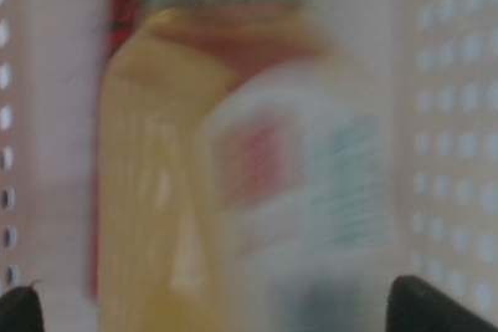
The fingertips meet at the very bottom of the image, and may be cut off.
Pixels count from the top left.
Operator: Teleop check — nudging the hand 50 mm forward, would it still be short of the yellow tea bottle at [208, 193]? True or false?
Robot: False.
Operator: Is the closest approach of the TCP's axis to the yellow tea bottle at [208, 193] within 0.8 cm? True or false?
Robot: False.
